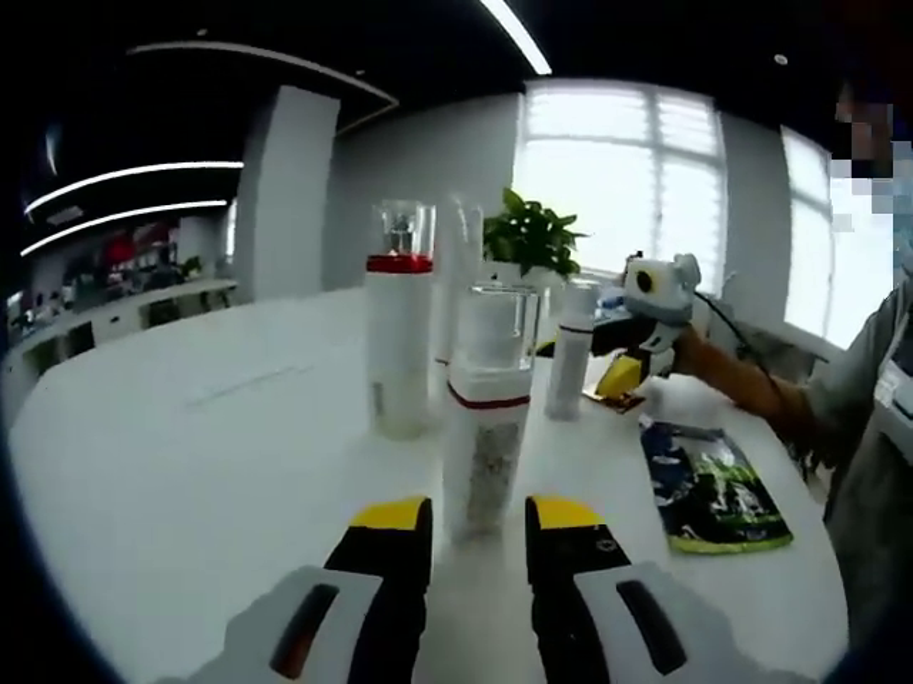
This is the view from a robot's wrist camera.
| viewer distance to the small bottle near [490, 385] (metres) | 0.10 |
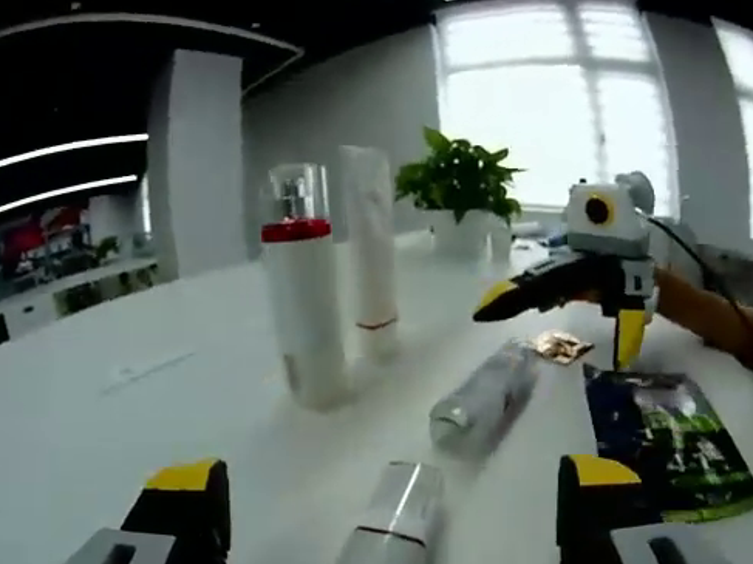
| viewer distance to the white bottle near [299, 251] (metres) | 0.19 |
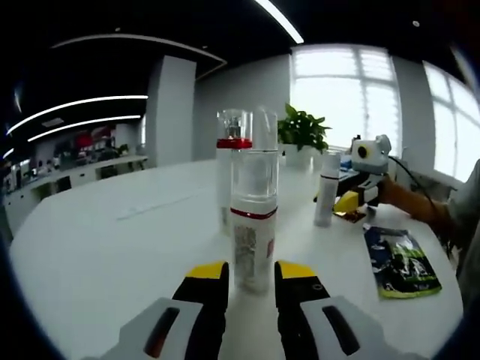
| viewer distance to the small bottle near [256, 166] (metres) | 0.09 |
